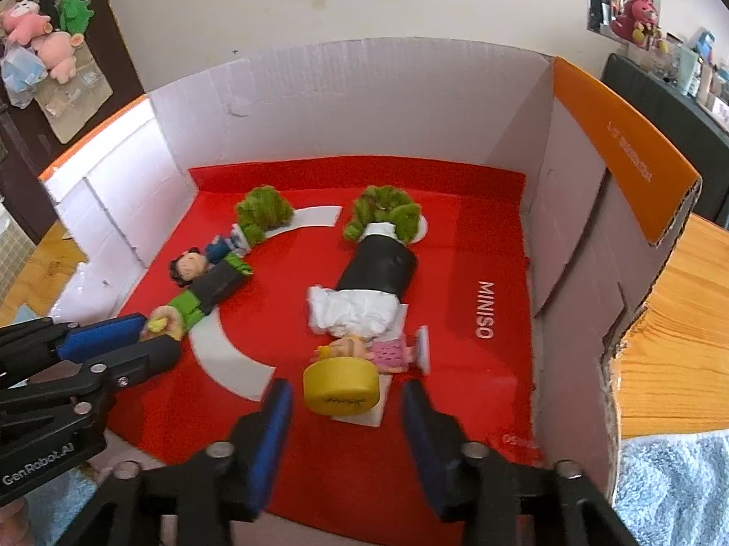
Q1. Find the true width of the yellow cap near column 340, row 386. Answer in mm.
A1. 27 millimeters.

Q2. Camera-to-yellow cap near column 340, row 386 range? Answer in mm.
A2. 109 millimeters.

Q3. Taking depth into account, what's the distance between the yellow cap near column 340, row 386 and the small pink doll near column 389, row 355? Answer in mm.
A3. 29 millimeters.

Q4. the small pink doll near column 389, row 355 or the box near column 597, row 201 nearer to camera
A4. The box.

